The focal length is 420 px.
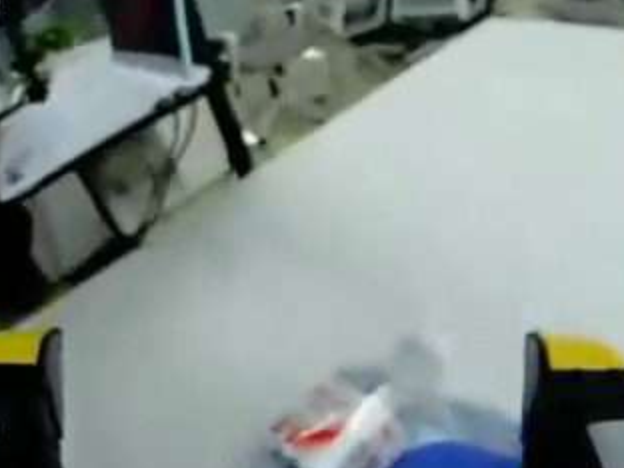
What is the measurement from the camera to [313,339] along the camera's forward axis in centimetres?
31.8

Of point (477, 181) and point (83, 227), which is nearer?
point (477, 181)

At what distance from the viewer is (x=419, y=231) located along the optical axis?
380mm

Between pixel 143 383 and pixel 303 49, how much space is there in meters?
2.84

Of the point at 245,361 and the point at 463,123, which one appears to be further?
the point at 463,123

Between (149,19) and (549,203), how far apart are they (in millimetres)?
493

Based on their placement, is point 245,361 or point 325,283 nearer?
point 245,361

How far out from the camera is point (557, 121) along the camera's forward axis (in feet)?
1.48

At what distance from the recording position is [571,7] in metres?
2.15

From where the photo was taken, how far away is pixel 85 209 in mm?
1549

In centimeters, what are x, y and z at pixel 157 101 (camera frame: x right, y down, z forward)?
(-16.0, -13.3, 40.2)

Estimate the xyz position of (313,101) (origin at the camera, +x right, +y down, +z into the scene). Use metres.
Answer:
(0.011, -0.824, 2.557)

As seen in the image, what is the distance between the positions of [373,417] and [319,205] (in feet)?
0.92

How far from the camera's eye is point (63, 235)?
154.7 cm

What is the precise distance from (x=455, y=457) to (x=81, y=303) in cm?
38.4

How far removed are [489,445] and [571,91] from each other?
0.50 m

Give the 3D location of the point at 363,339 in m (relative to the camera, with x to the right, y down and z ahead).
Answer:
(0.038, 0.078, 0.308)

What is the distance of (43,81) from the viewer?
44.94 inches

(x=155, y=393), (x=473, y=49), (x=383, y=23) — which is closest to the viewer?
(x=155, y=393)

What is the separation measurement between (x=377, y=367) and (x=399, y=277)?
8.7 cm

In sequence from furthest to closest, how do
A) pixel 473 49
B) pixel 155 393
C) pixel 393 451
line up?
1. pixel 473 49
2. pixel 155 393
3. pixel 393 451

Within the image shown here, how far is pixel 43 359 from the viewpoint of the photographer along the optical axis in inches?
3.32

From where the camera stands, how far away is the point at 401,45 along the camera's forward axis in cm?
250.6
